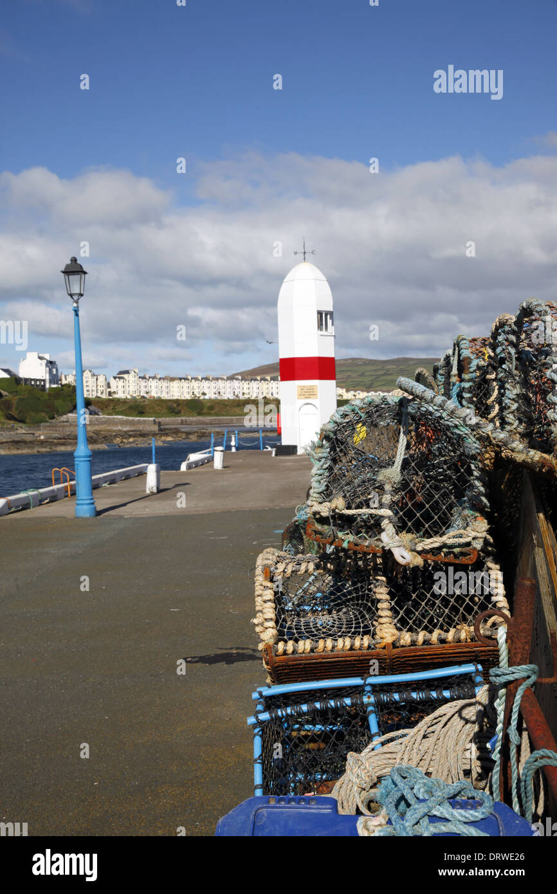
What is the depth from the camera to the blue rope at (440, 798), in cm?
191.3
